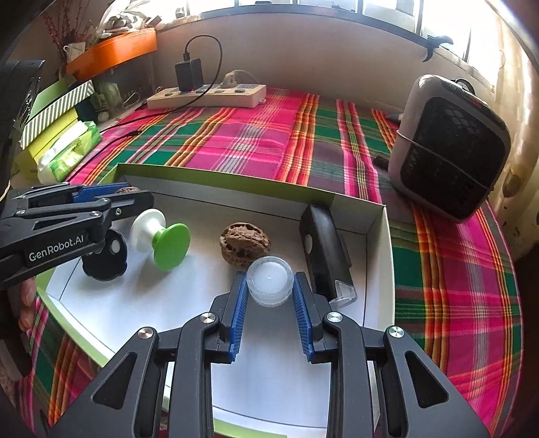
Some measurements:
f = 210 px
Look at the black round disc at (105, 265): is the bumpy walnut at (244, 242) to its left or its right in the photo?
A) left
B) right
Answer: B
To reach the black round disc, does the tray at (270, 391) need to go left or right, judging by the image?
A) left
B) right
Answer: A
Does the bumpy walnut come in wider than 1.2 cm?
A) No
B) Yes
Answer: B
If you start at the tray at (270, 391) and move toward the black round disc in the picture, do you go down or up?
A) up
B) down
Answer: A
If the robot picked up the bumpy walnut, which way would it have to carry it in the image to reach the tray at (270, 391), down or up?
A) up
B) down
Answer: B
